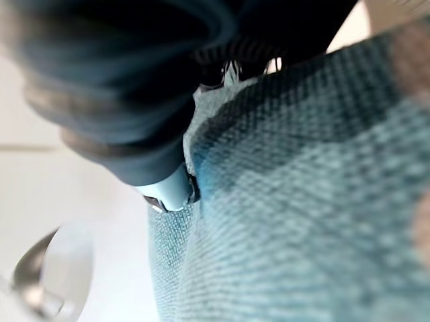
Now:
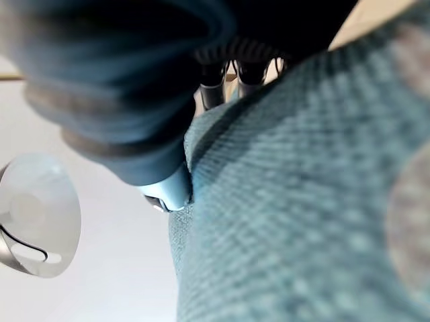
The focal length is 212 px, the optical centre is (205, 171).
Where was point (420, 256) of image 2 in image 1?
out of view
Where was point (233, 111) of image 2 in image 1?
on the gripper
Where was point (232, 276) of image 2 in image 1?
out of view
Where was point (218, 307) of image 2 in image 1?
out of view
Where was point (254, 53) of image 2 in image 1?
on the gripper
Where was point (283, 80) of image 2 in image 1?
on the gripper
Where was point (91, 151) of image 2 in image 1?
on the gripper
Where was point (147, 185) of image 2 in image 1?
on the gripper
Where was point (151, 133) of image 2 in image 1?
on the gripper
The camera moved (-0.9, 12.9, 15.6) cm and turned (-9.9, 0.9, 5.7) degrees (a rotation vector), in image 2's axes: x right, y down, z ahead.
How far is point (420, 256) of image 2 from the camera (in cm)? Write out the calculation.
Match in image 1: out of view, so can't triangulate
Depth ≈ 4.0 cm
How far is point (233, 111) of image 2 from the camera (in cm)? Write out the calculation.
Match in image 1: it moves with the camera, so can't triangulate
Depth ≈ 9.7 cm
